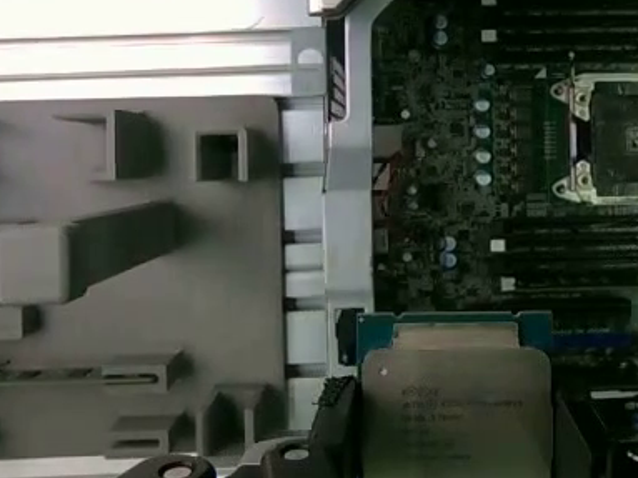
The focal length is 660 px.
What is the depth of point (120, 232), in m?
0.31
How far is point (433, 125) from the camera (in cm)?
37.6
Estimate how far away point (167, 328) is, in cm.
38.3
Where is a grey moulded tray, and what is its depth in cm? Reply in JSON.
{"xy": [94, 307], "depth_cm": 38.1}
